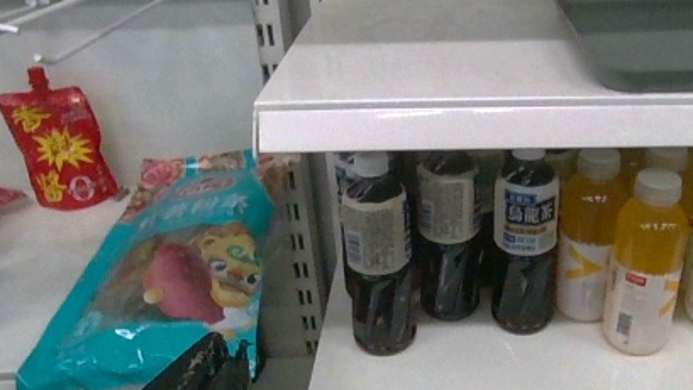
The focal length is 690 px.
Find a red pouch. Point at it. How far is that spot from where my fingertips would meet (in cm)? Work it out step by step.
Where the fingertips would meet: at (506, 344), depth ~ 10.0 cm
Red pouch: at (56, 138), depth ~ 80.4 cm
Ahead = object depth - fingertip depth = 80.4 - 10.0 = 70.4 cm
Right of the fingertips ~ -46.8 cm
Down from the fingertips ~ -8.4 cm
Total distance = sqrt(ahead**2 + right**2 + down**2) = sqrt(70.4**2 + (-46.8)**2 + (-8.4)**2) = 85.0 cm
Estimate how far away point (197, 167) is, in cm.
84.9
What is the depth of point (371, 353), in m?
0.691
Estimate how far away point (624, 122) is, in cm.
47.4
